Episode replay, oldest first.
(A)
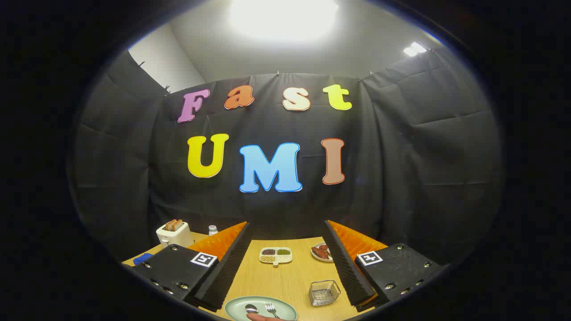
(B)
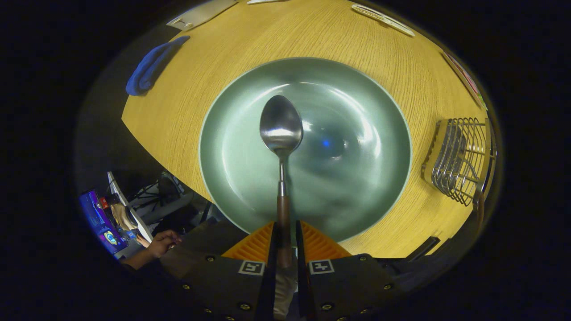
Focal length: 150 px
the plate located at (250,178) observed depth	15.5 cm
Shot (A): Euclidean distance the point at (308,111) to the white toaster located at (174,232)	101.0 cm
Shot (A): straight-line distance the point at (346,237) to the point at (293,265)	55.8 cm
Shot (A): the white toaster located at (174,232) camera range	42.5 cm
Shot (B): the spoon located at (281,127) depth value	13.0 cm
